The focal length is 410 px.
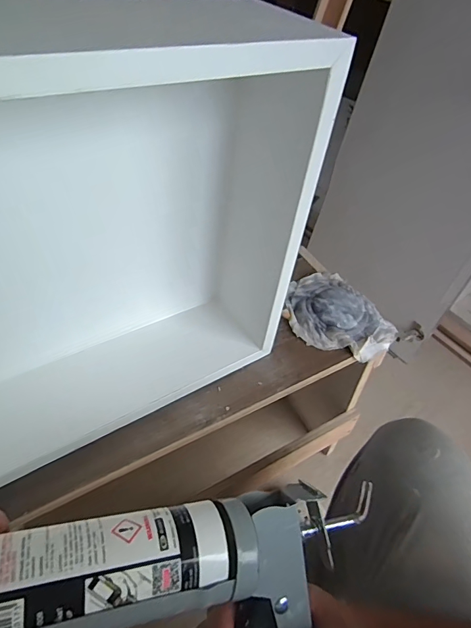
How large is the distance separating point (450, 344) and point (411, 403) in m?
0.249

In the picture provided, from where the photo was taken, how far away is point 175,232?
535 millimetres

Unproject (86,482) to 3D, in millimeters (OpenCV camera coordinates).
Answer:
(-171, 192, 472)

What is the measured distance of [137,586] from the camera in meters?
0.200

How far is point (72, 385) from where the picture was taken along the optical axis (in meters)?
0.504

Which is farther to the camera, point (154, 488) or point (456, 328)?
point (456, 328)

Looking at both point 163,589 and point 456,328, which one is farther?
point 456,328

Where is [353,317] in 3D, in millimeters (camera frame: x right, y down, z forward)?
(187, 6, 651)

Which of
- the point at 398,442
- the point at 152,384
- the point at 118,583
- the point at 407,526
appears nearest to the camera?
the point at 118,583

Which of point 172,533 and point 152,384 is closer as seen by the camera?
point 172,533

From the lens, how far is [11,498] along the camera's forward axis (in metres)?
0.424

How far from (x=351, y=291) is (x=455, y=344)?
2.295ft

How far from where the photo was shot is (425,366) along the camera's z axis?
1.134 meters

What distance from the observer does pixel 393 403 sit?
1.083 m

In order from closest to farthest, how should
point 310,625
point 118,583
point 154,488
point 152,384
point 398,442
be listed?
point 118,583
point 310,625
point 398,442
point 152,384
point 154,488

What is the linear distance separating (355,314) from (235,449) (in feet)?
1.646

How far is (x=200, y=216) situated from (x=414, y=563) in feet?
1.512

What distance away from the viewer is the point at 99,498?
865 mm

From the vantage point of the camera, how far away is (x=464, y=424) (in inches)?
41.06

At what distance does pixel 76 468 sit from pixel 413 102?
115.4 cm

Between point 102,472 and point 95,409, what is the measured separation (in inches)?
3.00

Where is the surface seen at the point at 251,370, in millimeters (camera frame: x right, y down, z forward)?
(24, 82, 601)

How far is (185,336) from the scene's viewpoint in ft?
1.892
